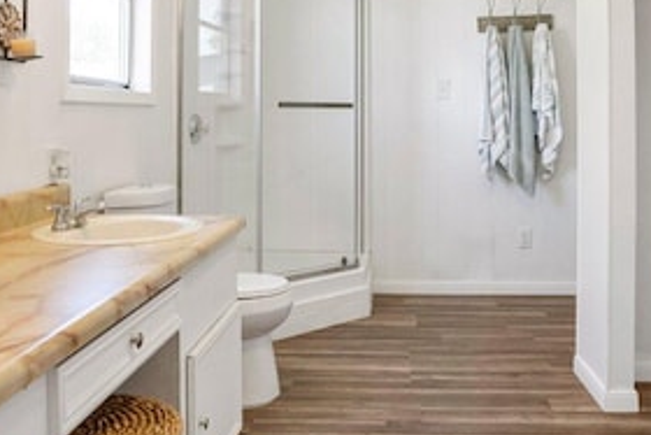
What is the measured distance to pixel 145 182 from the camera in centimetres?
285

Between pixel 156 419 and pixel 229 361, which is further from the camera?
pixel 229 361

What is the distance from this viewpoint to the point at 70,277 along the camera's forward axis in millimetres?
1413

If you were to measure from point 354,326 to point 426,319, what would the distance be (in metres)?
0.41

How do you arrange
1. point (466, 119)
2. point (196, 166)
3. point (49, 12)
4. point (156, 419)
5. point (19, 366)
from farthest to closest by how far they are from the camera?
point (466, 119)
point (196, 166)
point (49, 12)
point (156, 419)
point (19, 366)

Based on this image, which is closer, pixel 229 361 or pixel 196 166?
pixel 229 361

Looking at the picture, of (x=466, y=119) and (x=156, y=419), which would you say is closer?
(x=156, y=419)

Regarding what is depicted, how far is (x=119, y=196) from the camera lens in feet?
7.97

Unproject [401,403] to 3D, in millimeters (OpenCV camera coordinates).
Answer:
(290, 681, 2679)

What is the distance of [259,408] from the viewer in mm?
2647

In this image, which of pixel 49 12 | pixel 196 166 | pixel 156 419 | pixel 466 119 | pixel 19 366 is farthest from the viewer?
pixel 466 119

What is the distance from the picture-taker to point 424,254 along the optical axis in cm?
422

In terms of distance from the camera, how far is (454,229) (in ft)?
13.7

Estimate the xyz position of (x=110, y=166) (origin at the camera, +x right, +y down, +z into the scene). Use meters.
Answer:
(-0.81, -0.21, 2.54)

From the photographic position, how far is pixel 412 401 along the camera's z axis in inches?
106

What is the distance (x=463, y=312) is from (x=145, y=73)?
85.7 inches

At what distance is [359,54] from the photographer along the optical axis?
12.8 feet

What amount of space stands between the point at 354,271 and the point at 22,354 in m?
2.91

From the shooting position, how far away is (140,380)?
1.75 meters

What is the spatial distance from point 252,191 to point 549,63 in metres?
1.84

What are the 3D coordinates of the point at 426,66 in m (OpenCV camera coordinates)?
(0.63, -0.95, 4.05)

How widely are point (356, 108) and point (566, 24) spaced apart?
4.56 feet

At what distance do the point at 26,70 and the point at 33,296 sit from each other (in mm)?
962
